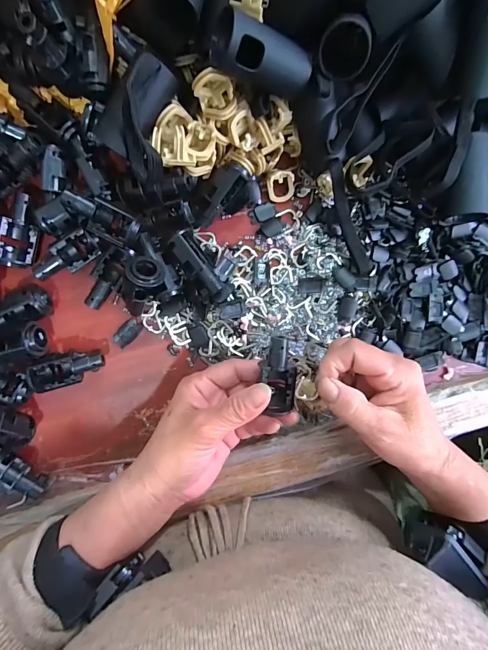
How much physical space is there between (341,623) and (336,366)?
129 mm

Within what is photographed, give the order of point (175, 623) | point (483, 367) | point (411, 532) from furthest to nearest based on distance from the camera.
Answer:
point (483, 367)
point (411, 532)
point (175, 623)

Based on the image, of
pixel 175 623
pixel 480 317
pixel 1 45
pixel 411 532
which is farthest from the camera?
pixel 480 317

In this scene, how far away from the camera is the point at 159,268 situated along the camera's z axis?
235mm

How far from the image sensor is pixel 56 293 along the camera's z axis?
0.266 metres

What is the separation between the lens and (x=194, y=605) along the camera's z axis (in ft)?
0.570

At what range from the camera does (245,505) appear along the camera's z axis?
10.50 inches

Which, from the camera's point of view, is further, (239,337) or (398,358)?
(239,337)

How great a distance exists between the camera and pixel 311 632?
6.32 inches

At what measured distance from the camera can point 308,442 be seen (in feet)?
0.957

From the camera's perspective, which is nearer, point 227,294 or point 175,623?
point 175,623

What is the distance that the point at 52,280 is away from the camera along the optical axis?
0.262 m

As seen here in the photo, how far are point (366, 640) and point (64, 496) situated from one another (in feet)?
0.769

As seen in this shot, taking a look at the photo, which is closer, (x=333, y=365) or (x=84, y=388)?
(x=333, y=365)

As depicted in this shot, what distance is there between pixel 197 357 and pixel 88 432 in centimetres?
11.0

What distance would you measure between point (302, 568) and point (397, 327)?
0.196 meters

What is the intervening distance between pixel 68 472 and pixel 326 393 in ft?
0.738

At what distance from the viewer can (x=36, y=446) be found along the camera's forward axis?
272 mm

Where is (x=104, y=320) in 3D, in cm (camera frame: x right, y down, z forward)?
(-11.4, -0.4, 27.1)

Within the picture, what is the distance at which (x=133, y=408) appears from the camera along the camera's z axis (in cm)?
28.3

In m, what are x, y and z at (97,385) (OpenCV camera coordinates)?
(-0.121, 0.049, 0.275)

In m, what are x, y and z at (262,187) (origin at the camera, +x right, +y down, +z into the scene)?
(0.015, -0.115, 0.276)

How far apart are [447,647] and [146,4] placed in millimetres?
386
